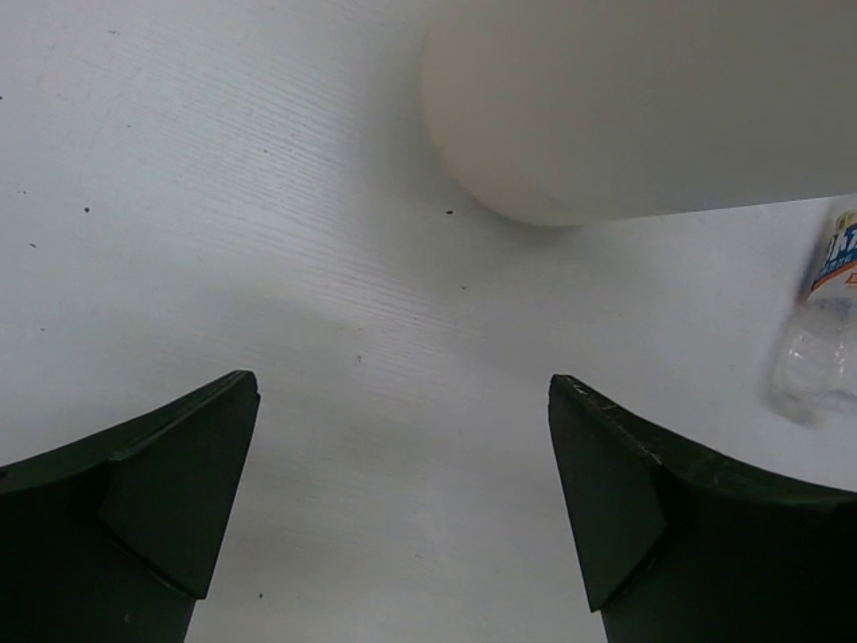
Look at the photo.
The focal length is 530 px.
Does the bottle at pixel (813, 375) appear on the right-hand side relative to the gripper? yep
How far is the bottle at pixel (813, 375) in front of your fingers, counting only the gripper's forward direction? 14.4cm
